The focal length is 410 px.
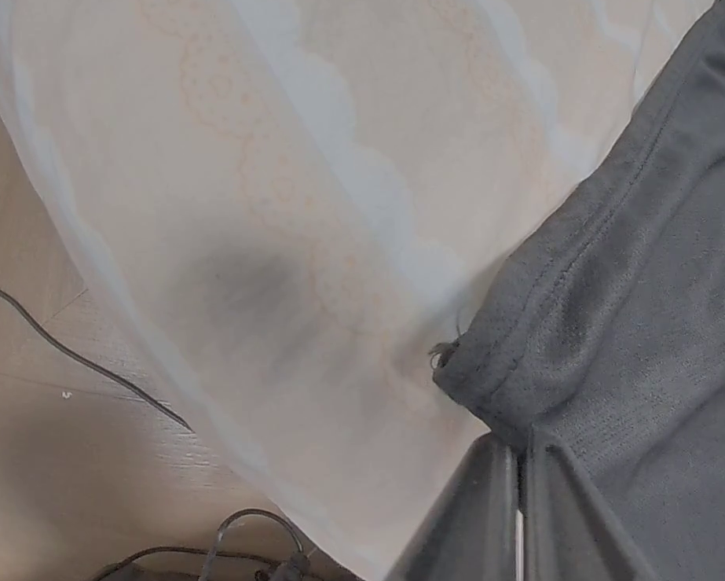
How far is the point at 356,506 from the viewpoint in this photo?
0.118 metres

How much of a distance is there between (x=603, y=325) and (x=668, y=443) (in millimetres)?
68

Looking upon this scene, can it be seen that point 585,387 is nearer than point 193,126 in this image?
No

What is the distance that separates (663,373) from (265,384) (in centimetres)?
14.1

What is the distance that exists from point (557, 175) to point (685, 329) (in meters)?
0.091

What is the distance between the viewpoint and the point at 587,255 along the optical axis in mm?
120

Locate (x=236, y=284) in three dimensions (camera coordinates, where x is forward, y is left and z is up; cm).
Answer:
(10.2, 3.0, 0.1)

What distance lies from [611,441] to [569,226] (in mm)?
77

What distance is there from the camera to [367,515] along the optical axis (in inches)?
4.68

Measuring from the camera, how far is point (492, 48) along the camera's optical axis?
12.0 centimetres

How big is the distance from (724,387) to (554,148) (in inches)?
5.83

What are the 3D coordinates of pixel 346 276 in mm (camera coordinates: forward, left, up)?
(104, 4, 3)

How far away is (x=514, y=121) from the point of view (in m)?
0.122

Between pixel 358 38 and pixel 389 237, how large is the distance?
5.7cm

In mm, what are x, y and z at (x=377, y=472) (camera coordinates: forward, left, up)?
(113, -2, -50)

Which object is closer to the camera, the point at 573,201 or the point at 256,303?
the point at 256,303

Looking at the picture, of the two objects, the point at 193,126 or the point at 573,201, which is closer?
the point at 193,126

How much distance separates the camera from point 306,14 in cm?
10.0

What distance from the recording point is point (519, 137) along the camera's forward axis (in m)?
0.122

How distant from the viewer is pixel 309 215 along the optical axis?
0.334 ft

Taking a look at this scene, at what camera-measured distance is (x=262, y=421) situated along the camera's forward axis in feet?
0.364
